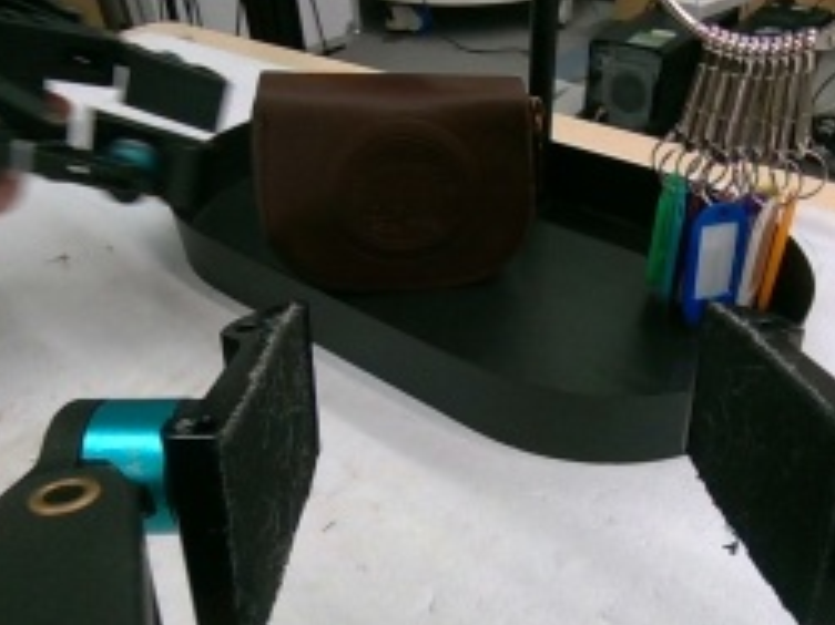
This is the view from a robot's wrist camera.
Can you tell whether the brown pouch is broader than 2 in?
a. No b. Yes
b
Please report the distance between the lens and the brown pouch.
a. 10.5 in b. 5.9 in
a
